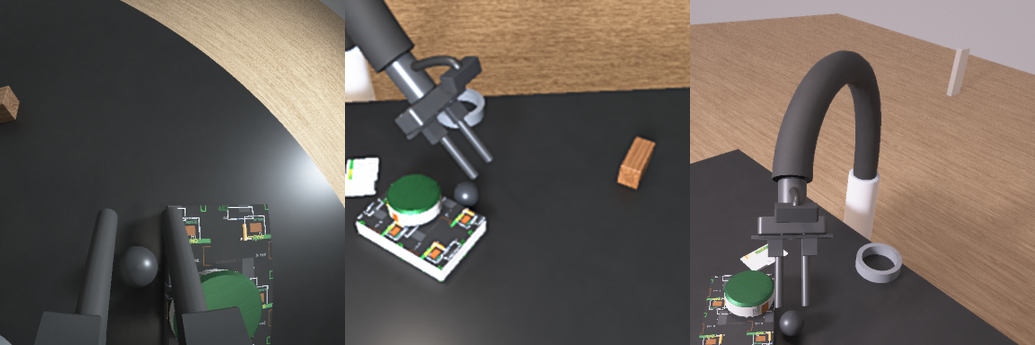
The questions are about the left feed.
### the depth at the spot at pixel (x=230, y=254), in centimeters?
About 21.8 cm

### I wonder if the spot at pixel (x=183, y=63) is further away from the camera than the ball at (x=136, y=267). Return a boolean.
True

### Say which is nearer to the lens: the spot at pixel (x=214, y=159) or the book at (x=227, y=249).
The book at (x=227, y=249)

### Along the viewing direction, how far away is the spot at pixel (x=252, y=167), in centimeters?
About 29.5 cm

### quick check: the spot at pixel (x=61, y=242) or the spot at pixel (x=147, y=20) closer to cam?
The spot at pixel (x=61, y=242)

